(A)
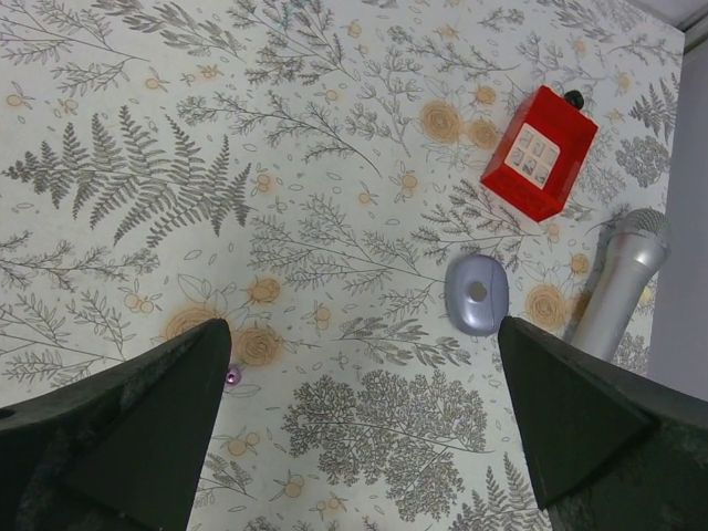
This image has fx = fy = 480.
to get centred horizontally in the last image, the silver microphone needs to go left.
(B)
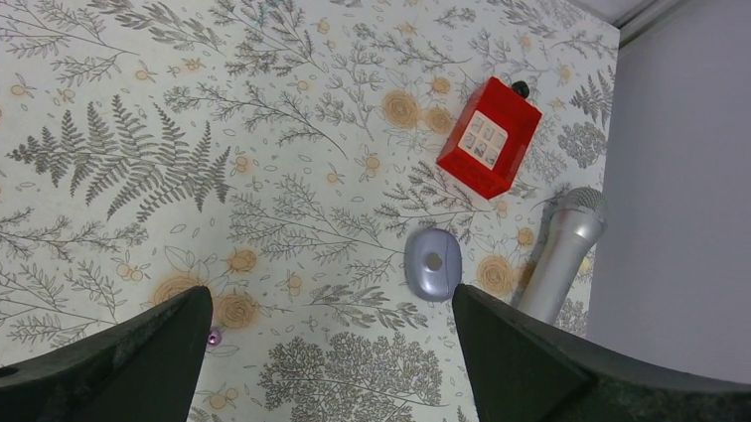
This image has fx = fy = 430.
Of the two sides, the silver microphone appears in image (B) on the right.
